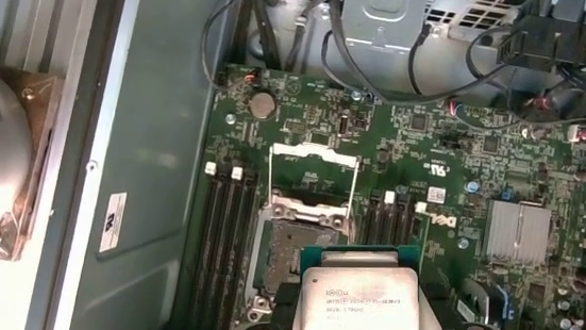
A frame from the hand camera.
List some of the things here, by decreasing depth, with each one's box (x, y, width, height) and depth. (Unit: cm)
black cable: [407, 23, 25, 73], 33.6 cm
black memory slot: [378, 204, 20, 41], 32.1 cm
black memory slot: [359, 193, 22, 52], 32.1 cm
black memory slot: [395, 197, 20, 49], 31.8 cm
silver heatsink: [484, 201, 68, 64], 31.4 cm

